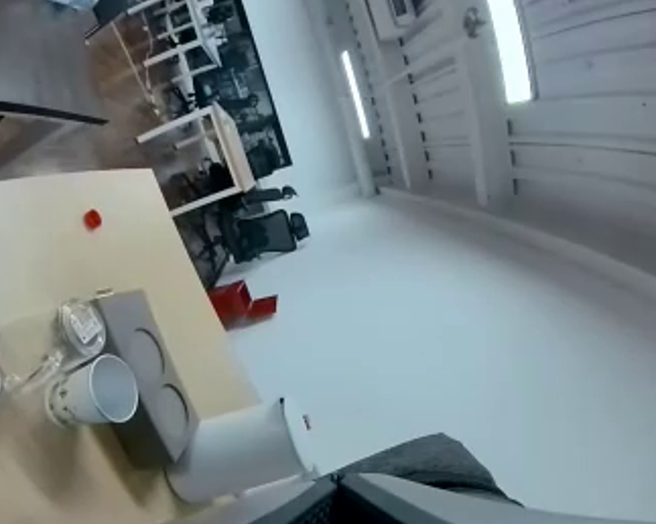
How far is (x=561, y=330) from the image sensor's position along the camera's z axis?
1.141 m

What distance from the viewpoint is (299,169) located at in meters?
4.976

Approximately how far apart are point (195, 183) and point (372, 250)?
2169 mm

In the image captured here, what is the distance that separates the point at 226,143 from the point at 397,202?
8.133 ft

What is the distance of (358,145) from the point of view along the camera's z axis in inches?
191.52

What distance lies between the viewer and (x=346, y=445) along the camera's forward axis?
926 mm

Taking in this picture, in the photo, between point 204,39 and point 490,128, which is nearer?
point 490,128

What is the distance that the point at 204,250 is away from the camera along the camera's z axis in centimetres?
314.1

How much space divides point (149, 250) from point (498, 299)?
62.53 inches

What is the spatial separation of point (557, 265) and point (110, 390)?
2.161 m

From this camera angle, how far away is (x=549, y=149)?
6.607ft

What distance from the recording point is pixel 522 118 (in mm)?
2186

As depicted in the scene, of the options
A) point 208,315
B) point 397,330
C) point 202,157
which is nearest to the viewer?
point 208,315

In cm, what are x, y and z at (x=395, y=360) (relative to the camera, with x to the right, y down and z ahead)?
(29.9, 43.4, 129.0)

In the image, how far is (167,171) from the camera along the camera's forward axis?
3.048 m

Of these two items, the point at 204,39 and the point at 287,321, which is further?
the point at 204,39

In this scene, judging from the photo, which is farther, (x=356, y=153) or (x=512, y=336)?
(x=356, y=153)

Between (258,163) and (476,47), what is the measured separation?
11.429 ft

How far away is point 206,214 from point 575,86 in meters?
3.499

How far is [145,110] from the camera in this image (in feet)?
9.364

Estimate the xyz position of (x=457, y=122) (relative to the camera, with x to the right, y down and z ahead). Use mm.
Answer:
(1405, -1570, 3164)

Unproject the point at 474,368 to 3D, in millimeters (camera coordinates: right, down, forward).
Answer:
(590, 416, 1103)

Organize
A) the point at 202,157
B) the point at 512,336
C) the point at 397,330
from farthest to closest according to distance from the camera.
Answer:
the point at 202,157 → the point at 397,330 → the point at 512,336
